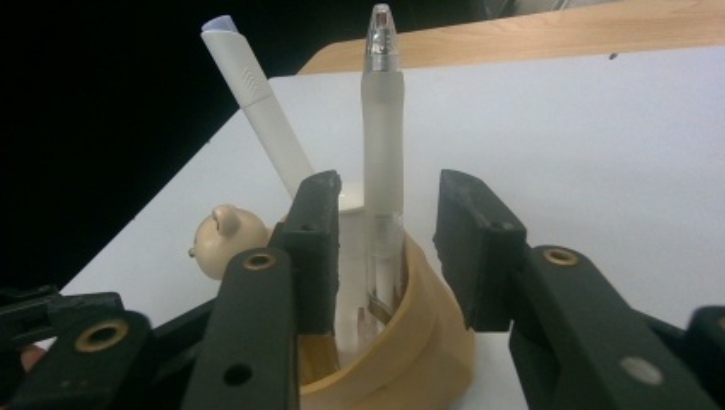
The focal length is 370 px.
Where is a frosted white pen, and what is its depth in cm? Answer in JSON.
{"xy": [228, 45], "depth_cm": 11.8}
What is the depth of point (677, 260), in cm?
14.7
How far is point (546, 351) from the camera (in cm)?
6.9
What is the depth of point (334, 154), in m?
0.31
